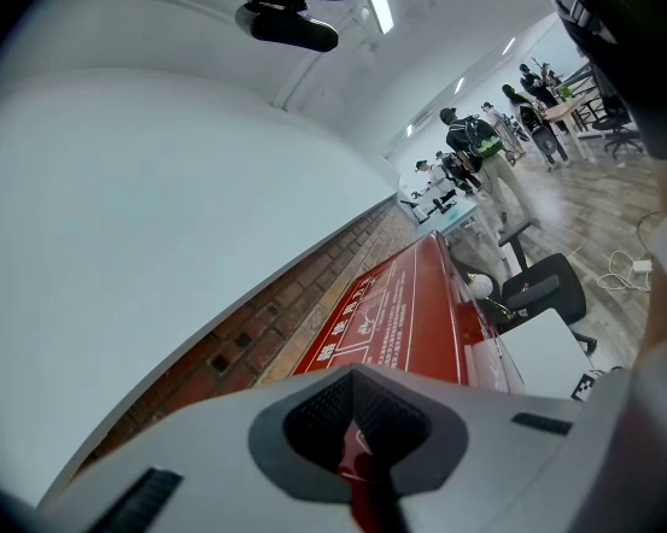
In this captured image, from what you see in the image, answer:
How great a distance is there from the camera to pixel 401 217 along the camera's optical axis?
238.6 centimetres

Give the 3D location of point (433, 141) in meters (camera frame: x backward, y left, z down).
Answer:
(-3.284, -2.170, -2.831)

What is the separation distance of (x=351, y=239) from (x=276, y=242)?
0.645 metres

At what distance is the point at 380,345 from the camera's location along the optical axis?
5.54 inches

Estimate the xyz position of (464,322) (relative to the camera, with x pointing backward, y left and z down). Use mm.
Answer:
(-114, -99, 42)

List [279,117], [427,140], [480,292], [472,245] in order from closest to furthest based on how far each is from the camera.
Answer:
[480,292] → [279,117] → [472,245] → [427,140]

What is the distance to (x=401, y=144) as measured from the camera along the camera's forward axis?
3470 mm

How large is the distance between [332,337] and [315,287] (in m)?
0.432

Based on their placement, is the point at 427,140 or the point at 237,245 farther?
the point at 427,140

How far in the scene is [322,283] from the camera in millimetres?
677

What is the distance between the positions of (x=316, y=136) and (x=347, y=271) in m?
1.347

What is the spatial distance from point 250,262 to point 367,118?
329.2 cm

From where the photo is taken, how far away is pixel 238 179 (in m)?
0.493

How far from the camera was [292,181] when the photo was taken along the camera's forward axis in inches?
27.02

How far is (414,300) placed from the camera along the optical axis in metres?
0.148

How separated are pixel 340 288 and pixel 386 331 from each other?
1.898 feet

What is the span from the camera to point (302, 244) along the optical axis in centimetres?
50.9

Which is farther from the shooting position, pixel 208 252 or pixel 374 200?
pixel 374 200

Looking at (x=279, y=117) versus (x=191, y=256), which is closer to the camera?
(x=191, y=256)

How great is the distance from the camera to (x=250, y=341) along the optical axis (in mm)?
402

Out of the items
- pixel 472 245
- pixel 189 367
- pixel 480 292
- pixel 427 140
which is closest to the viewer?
pixel 189 367

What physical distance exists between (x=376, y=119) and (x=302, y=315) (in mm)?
3334

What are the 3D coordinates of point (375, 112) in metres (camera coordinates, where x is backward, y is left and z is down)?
(-2.429, -0.636, -2.518)
